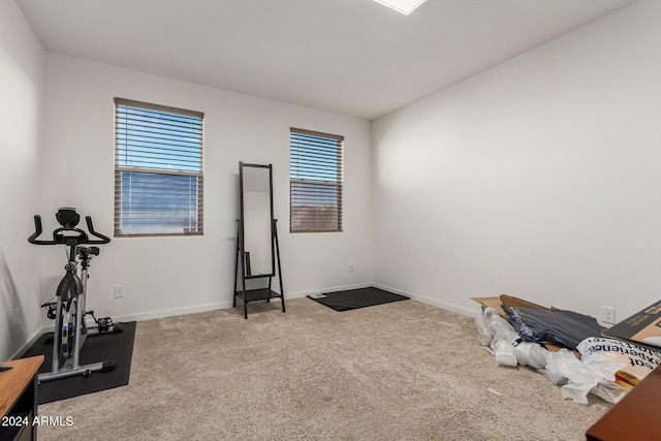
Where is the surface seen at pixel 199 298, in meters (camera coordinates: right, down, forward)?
(-1.57, 0.94, 3.73)

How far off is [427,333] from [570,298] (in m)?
1.27

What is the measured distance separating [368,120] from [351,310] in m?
3.06

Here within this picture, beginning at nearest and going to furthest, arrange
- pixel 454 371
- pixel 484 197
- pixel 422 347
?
pixel 454 371 < pixel 422 347 < pixel 484 197

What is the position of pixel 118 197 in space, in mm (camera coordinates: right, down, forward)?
(-2303, -247, 3375)

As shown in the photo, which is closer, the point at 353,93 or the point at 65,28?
the point at 65,28

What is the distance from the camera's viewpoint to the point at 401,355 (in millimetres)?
2557

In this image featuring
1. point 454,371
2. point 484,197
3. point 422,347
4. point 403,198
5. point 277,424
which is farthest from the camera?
point 403,198

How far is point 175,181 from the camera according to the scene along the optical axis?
3.67 m

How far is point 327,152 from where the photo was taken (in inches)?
189

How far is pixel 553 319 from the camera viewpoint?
8.23ft

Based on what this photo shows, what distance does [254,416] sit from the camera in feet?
5.77

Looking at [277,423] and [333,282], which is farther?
[333,282]

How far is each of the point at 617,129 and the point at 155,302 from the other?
4643 mm

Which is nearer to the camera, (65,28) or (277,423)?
(277,423)

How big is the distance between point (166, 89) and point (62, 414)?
319 centimetres

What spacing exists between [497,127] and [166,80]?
12.2ft

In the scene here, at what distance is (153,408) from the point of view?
183 centimetres

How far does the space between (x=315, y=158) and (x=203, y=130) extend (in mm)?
1606

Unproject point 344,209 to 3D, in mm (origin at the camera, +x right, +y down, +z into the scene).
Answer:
(220, -180, 4918)

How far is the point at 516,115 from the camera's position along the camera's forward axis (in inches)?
123

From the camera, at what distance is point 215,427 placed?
5.48 ft

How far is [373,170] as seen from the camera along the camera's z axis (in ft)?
16.7
